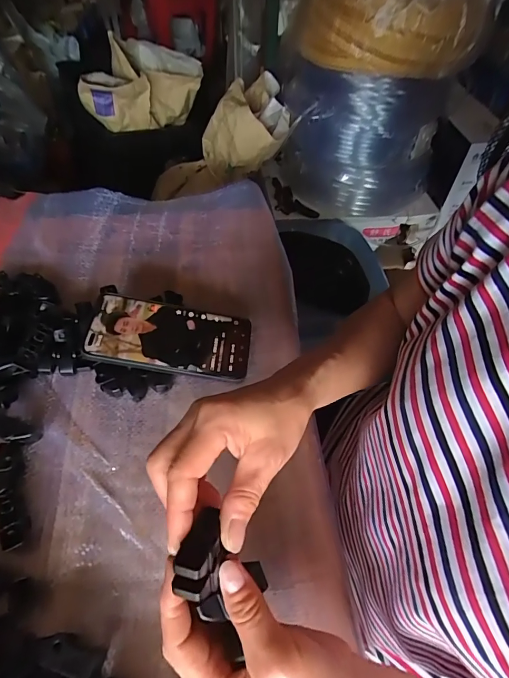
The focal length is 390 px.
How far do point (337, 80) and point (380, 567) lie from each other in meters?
0.87

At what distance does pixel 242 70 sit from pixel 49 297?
0.98m

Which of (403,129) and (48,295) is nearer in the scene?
(48,295)

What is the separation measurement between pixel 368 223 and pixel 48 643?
3.208 feet

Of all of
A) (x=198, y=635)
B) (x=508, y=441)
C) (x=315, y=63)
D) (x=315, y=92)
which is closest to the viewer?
(x=508, y=441)

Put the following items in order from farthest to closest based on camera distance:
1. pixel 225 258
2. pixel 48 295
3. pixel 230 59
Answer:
pixel 230 59 → pixel 225 258 → pixel 48 295

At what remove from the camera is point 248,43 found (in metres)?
1.01

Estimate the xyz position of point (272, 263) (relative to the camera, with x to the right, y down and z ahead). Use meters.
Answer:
(0.024, -0.098, 0.504)

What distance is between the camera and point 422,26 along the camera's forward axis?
0.66m

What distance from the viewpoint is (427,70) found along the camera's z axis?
71.1 cm

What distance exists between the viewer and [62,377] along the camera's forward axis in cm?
40.1

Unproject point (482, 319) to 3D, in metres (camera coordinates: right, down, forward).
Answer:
(0.128, -0.011, 0.217)

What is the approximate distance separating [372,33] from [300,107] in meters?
0.21

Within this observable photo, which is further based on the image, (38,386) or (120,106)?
(120,106)

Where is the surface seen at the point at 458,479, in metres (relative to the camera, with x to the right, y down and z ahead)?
(0.110, 0.076, 0.209)

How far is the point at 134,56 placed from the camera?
1.06 metres

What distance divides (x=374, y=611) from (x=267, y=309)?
307mm

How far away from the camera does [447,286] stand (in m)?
0.25

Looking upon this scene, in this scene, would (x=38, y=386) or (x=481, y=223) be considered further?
(x=38, y=386)

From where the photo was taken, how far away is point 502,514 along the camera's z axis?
18.8 cm

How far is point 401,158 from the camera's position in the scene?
875mm

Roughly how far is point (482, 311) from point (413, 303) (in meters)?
0.14

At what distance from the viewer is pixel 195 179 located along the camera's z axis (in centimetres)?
100.8
